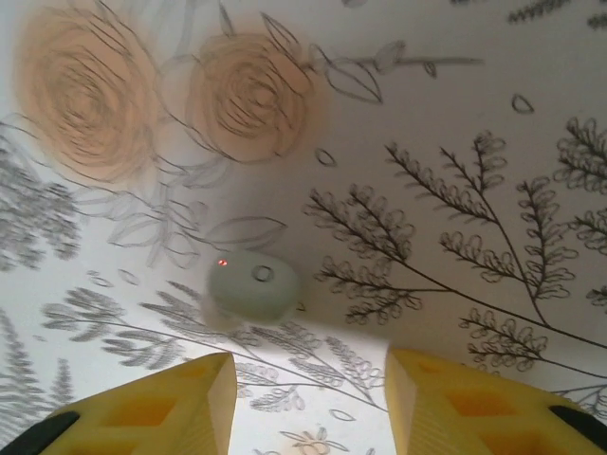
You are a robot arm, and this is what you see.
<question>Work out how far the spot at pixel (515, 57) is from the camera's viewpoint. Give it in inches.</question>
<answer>2.5</answer>
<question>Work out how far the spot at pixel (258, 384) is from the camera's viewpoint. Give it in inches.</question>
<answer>4.2</answer>
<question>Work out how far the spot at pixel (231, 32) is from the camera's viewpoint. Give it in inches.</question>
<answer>2.9</answer>
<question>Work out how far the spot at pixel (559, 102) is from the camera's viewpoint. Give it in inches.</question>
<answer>2.6</answer>
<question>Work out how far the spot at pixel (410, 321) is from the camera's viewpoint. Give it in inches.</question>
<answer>3.4</answer>
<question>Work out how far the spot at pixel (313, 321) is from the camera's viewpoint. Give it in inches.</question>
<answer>3.7</answer>
